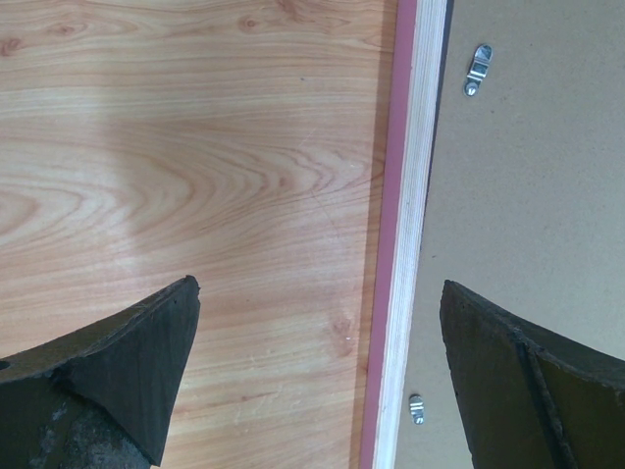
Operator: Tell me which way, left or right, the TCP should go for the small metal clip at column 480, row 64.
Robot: Right.
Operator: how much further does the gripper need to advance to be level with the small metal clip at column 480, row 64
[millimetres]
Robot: 134mm.
